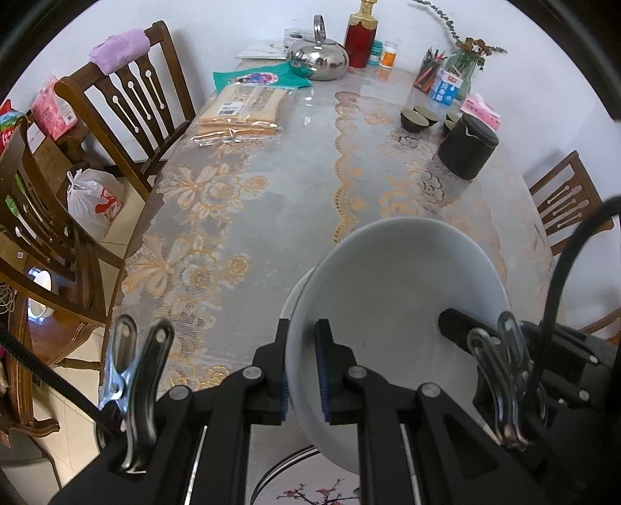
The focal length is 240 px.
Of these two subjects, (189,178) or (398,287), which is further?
(189,178)

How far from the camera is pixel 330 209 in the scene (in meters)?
0.289

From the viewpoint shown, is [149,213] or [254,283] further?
[149,213]

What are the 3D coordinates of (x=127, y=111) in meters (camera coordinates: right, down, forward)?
(-0.505, -0.448, 0.440)

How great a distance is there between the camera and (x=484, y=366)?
2.69 inches

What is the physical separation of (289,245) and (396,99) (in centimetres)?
49.1

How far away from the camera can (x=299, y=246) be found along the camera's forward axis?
10.47 inches

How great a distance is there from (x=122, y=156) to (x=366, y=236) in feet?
2.308

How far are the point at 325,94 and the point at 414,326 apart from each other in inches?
19.14

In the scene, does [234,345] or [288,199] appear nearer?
[234,345]

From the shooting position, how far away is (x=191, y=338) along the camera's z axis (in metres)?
0.217

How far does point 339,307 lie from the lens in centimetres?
12.8

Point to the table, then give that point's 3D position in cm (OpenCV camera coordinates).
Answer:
[280,186], at (-2.7, -10.2, 29.7)

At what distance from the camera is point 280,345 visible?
0.303ft

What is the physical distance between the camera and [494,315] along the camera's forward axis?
101 millimetres

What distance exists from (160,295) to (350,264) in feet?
0.709

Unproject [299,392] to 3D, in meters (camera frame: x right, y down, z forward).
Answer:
(0.000, 0.049, 0.082)

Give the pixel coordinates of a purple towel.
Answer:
[120,48]

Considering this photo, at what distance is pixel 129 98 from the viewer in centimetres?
42.9
